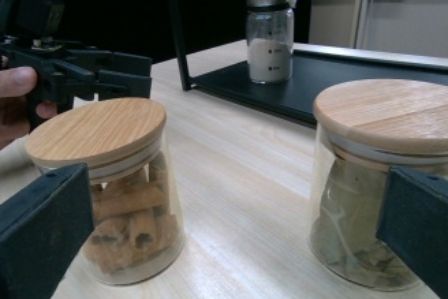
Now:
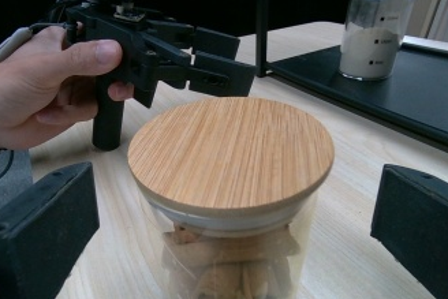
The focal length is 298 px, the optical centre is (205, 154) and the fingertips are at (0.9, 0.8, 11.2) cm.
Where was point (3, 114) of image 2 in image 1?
out of view
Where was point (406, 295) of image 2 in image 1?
[265, 231]
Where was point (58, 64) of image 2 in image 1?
out of view
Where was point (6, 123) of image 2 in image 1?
out of view
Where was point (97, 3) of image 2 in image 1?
[17, 39]
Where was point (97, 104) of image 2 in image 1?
[29, 122]
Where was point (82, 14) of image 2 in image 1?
[3, 49]
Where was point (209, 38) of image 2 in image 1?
[125, 61]
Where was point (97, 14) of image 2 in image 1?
[17, 48]
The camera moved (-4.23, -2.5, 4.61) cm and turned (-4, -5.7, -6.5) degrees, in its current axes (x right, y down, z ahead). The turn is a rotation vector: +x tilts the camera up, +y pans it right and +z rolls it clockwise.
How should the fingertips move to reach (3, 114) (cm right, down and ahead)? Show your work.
Match in image 1: out of view, so can't triangulate
Depth by eye ≈ 19.8 cm
Right of the camera ≈ -13.6 cm
Down from the camera ≈ -2.7 cm
From the fingertips = (right, down, depth) - fingertips = (-13.6, -2.7, 19.8) - (0.9, 0.8, 11.2) = (-14.5, -3.5, 8.6) cm
Between the fingers? no
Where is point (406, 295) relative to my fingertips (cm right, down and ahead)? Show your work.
Match in image 1: (265, 231)
Lens distortion: small
With the camera's turn undone = (265, 231) rotated by (4, 5.7, 6.5) degrees = (287, 219)
Disparity in x = 287 - 406 = -119 px
Pixels from centre = 287 - 205 = 82 px
Depth = (focal length × move right - pixels from centre × move ahead) / disparity = (298 × (-4.23) - 82 × 4.61) / (-119) = (-1260.54 - 378.02) / (-119) = -1638.56 / (-119) = 13.8 cm
Right of the camera = (x - centre x) × depth / focal length = (406 - 205) × 13.8 / 298 = 9.3 cm
Down from the camera = (y - centre y) × depth / focal length = (295 - 154) × 13.8 / 298 = 6.5 cm
From the fingertips = (right, down, depth) - fingertips = (9.3, 6.5, 13.8) - (0.9, 0.8, 11.2) = (8.4, 5.7, 2.6) cm
Between the fingers? no
